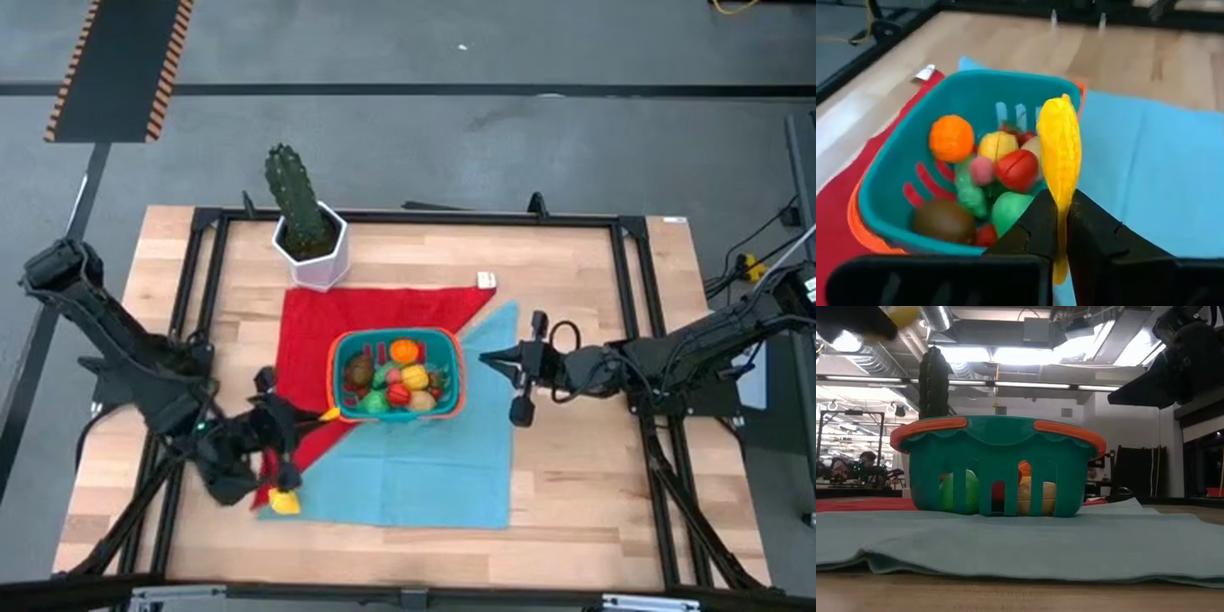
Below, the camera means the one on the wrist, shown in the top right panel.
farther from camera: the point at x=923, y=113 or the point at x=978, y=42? The point at x=978, y=42.
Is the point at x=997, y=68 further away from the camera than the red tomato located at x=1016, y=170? Yes.
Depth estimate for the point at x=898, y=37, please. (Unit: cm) 62cm.
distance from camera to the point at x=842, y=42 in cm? 271cm.
